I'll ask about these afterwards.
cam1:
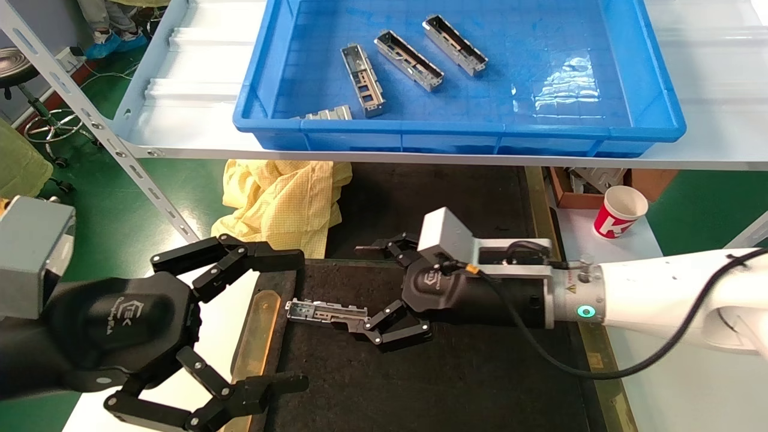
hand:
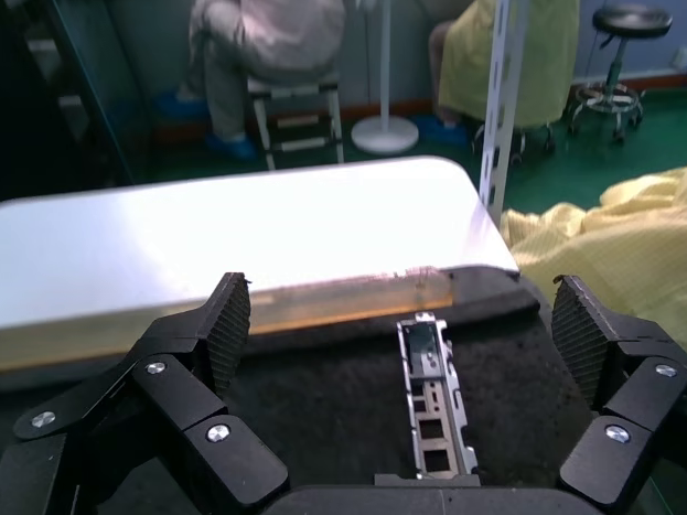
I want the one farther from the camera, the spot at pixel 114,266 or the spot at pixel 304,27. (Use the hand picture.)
The spot at pixel 304,27.

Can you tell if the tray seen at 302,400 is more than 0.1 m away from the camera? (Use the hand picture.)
Yep.

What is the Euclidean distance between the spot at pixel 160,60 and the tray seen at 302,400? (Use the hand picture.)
2.25 m.

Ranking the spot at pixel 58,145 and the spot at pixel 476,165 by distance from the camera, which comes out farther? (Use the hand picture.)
The spot at pixel 476,165.

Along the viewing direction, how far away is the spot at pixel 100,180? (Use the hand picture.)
1.80 m.

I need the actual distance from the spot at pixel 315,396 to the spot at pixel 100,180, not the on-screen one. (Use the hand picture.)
1.74 m.

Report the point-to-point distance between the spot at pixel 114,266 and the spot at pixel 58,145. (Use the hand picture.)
1.40 m.

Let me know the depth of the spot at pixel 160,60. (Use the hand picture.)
2.20 m.

